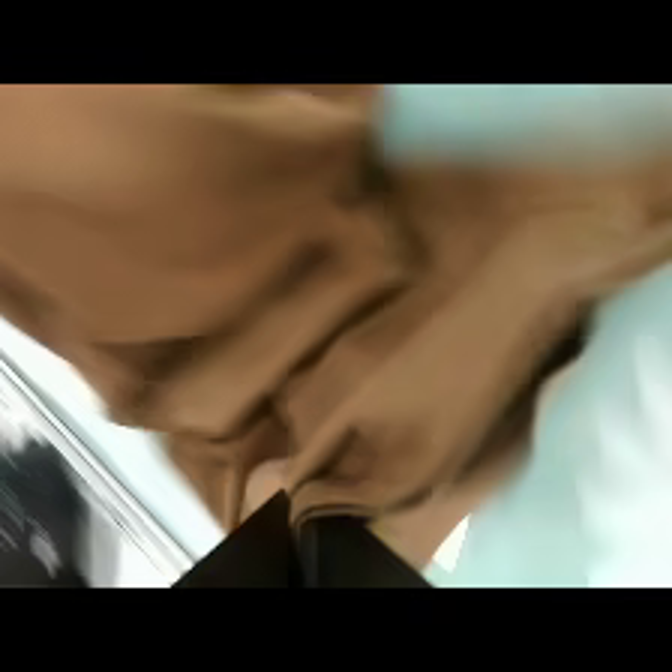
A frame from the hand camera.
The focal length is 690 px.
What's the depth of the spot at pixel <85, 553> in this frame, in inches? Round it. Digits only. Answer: 22
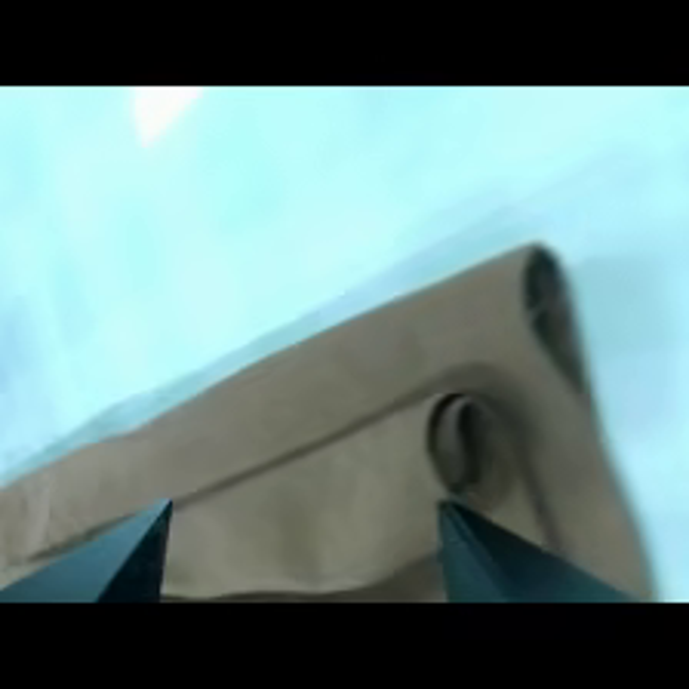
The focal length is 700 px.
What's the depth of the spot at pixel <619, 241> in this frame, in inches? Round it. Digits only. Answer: 7
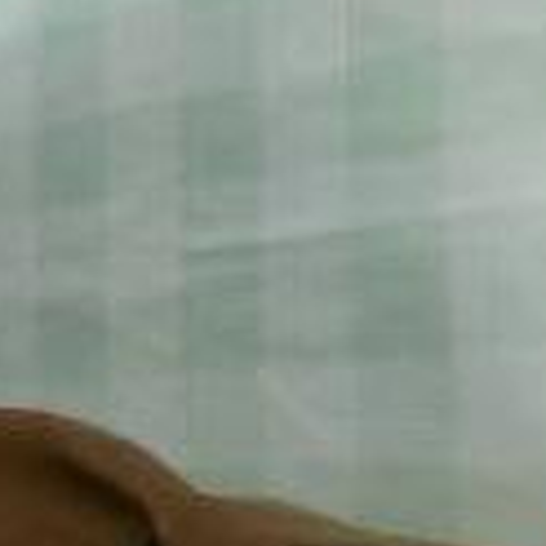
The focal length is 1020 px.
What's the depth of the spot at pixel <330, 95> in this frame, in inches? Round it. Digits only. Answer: 17
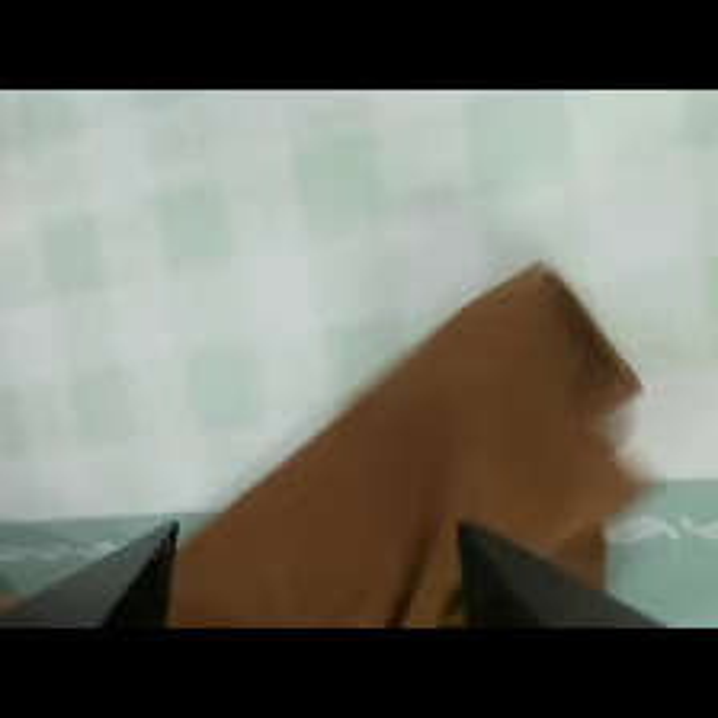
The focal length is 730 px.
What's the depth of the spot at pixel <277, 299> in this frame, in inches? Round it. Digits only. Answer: 14
